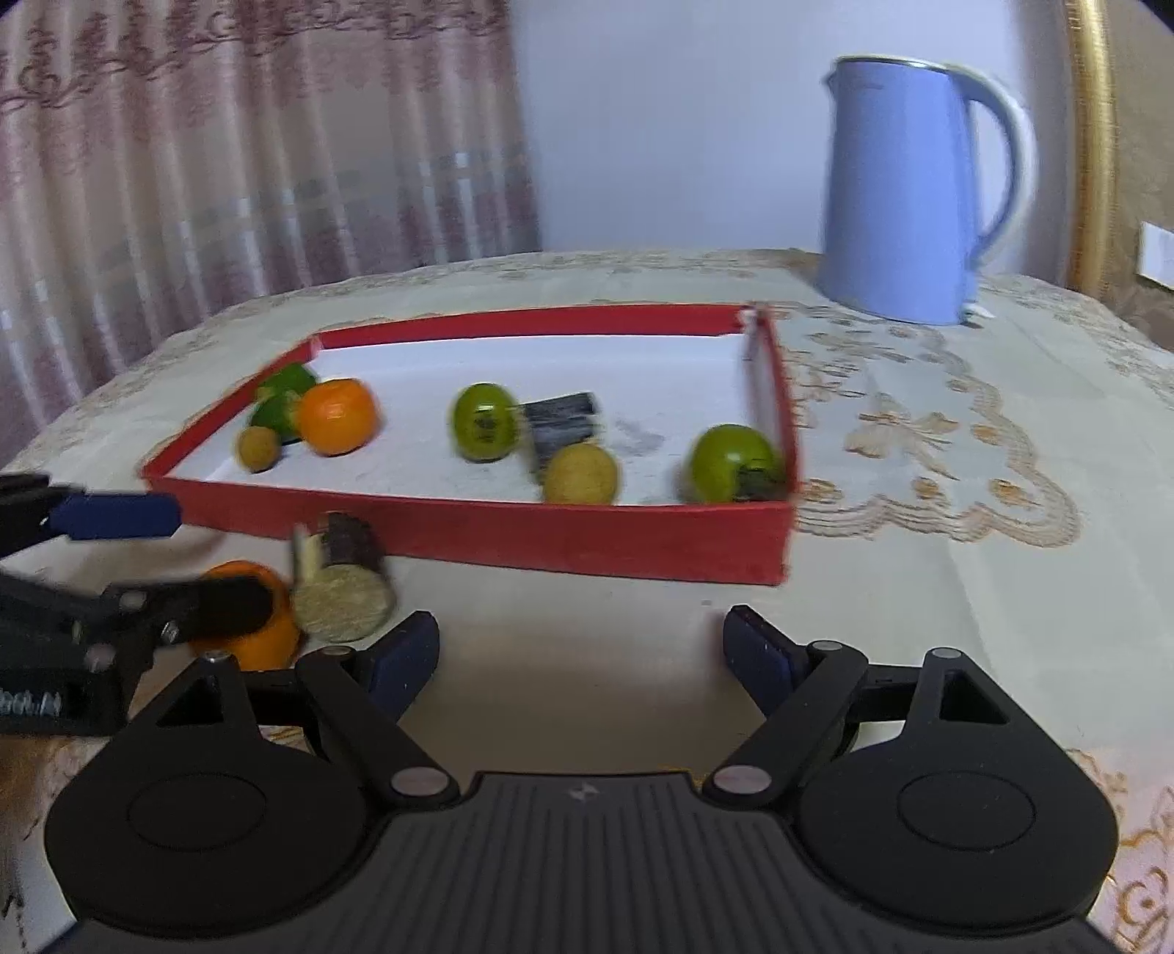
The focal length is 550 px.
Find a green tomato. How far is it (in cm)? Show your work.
Pixel: (483, 412)
Opposite edges: (483, 383), (483, 461)
Size in pixels = 461 - 383 = 78 px
True size ≈ 3.6 cm
Distance = focal length · true size / size in pixels = 550 · 3.6 / 78 = 25.4 cm
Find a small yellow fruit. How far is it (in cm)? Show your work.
Pixel: (580, 475)
Opposite edges: (545, 472), (619, 475)
Size in pixels = √((619 - 545)² + (475 - 472)²) = 74 px
True size ≈ 2.7 cm
Distance = focal length · true size / size in pixels = 550 · 2.7 / 74 = 20.1 cm
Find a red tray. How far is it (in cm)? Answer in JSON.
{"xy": [633, 346], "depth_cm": 32.3}
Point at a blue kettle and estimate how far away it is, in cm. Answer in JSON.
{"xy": [907, 246], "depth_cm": 35.4}
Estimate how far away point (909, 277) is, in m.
0.365
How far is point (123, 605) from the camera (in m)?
0.097
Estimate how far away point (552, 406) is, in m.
0.221
